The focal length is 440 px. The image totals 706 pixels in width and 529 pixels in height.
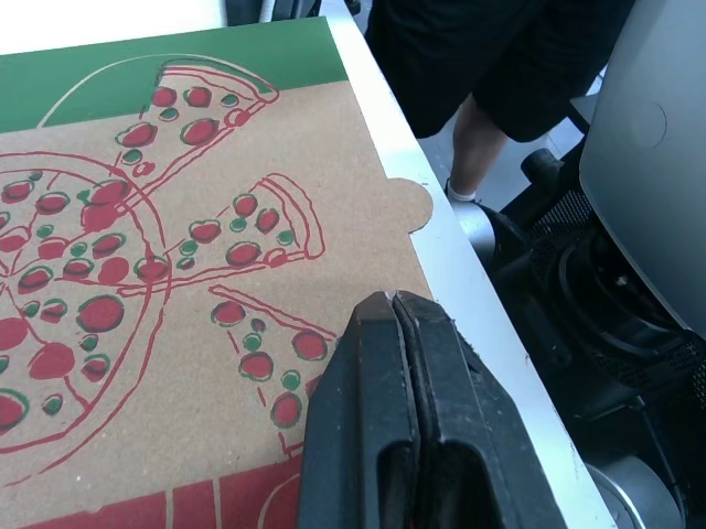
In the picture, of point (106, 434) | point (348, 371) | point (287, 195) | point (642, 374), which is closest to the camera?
point (348, 371)

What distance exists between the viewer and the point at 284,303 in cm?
10.8

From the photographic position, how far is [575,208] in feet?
1.474

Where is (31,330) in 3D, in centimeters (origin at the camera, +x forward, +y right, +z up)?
(10.2, -7.7, -1.5)

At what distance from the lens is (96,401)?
0.093 m

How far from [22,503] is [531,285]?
0.993 ft

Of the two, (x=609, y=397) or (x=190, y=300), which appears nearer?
(x=190, y=300)

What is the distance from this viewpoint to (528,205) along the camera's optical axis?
1.653 ft

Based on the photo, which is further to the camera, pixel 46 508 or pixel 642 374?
pixel 642 374

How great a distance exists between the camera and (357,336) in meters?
0.072

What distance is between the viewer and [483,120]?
900 millimetres

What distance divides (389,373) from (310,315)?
0.148ft

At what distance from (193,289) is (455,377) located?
73 mm

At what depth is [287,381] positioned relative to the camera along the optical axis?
0.320 ft

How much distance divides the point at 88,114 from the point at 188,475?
0.123m

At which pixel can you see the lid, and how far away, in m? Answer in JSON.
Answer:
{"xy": [167, 277], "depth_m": 0.114}

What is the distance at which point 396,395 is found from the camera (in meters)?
0.062

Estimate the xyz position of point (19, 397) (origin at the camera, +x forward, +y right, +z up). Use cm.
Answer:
(9.2, -7.2, -2.8)
